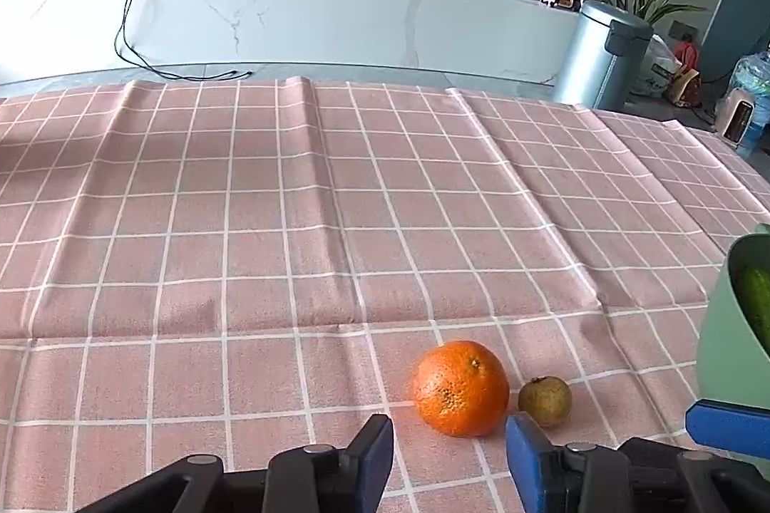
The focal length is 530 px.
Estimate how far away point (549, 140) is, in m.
0.53
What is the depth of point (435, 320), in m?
0.30
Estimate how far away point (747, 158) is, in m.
1.96
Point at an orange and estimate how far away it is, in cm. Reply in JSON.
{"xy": [460, 387], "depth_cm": 23.4}
